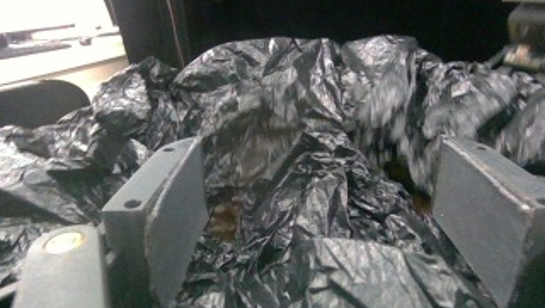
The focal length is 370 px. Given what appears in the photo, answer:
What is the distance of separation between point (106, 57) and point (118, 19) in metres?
0.240

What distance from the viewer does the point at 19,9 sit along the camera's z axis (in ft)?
5.618

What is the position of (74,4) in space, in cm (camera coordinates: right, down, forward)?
(-101.8, -77.1, 189.0)

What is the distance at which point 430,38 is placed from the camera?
1.164 metres

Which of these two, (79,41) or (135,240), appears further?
(79,41)

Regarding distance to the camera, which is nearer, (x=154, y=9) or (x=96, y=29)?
(x=154, y=9)

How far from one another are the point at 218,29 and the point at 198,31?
10.5cm

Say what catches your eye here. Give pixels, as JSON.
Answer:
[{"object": "crinkled film", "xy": [298, 189]}]

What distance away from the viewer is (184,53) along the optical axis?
1.622 meters

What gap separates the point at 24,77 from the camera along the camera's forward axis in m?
1.396

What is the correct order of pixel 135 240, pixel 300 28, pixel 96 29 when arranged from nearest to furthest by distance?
pixel 135 240
pixel 300 28
pixel 96 29

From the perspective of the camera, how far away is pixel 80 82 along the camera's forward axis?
155.3cm

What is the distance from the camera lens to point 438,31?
1140mm

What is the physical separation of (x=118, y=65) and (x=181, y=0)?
40.4cm

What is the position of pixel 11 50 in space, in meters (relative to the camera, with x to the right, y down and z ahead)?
(-1.118, -0.446, 1.590)

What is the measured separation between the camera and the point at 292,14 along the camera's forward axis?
1411 millimetres

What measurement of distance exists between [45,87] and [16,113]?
103 millimetres

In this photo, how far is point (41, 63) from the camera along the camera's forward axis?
1.466 meters
